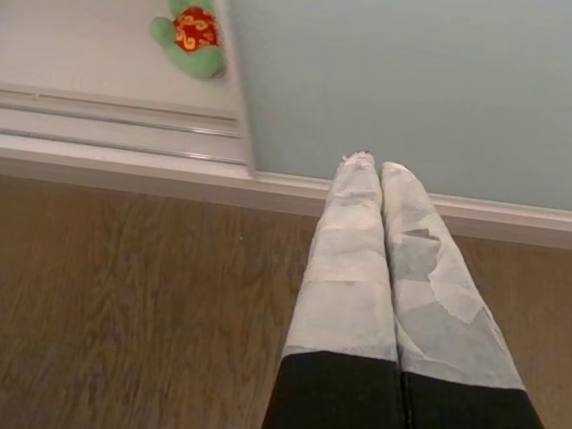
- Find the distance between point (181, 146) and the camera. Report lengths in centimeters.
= 74.0
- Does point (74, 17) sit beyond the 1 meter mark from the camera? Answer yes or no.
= No.
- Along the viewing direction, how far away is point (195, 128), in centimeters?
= 75.0
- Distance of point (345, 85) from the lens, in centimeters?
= 57.7
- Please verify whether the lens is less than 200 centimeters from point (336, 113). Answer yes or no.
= Yes.
